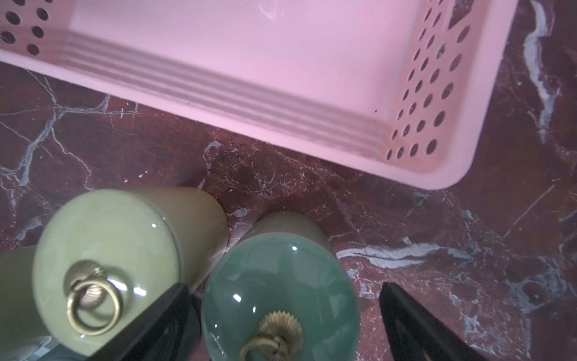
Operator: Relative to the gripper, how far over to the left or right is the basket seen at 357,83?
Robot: 6.4 centimeters right
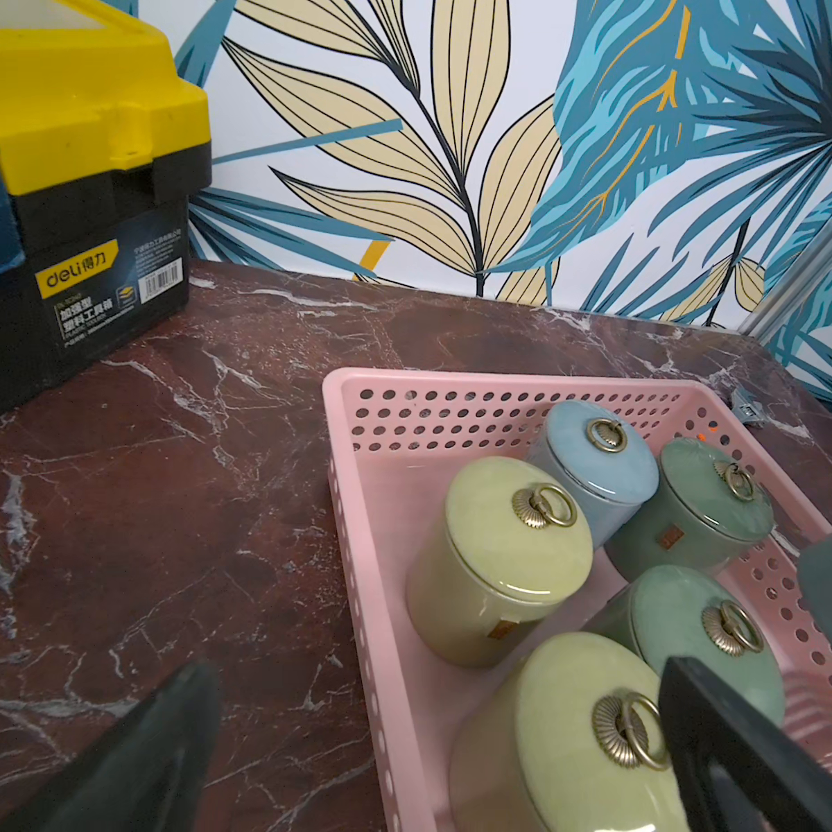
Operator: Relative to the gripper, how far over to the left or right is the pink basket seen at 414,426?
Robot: 1.7 centimeters left
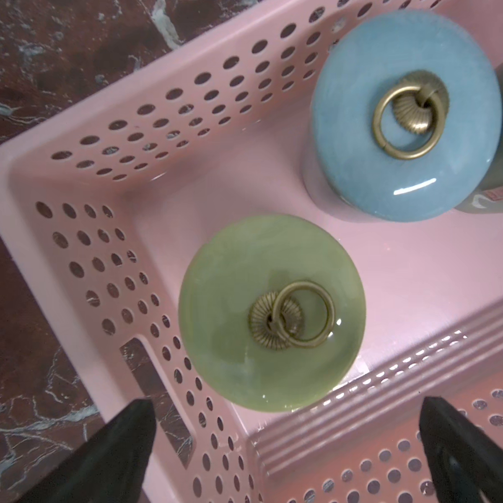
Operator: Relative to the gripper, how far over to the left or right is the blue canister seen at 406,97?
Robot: 4.4 centimeters right
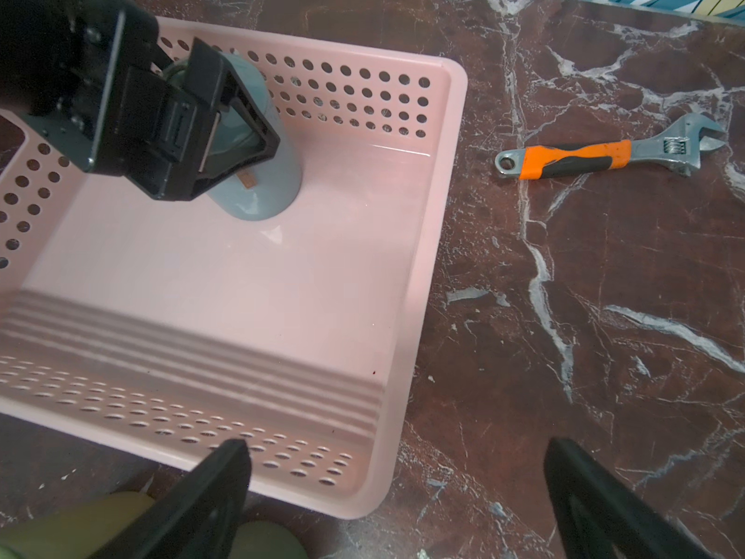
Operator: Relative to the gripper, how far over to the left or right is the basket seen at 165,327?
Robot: 18.3 centimeters left
